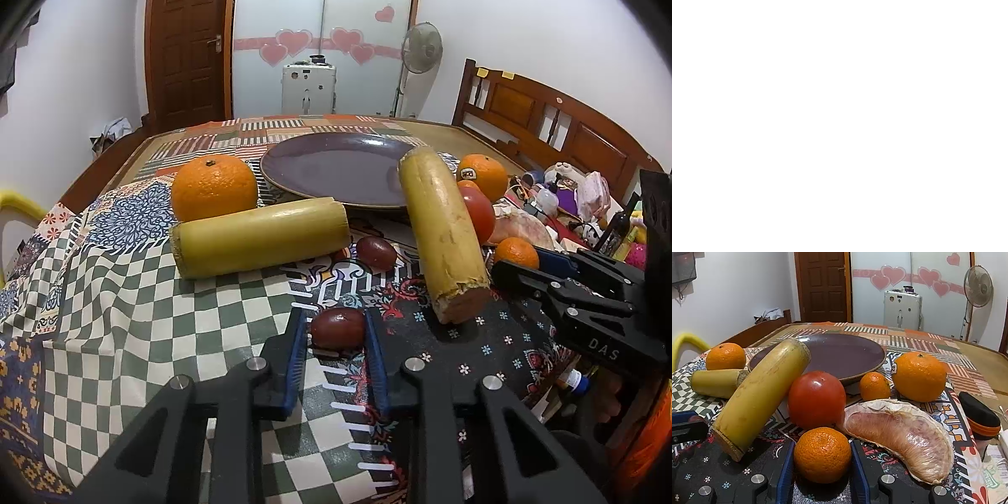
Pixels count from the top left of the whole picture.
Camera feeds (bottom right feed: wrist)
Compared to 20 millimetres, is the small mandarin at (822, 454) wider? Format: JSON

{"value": true}

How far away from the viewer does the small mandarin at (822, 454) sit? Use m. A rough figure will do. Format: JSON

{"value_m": 0.10}

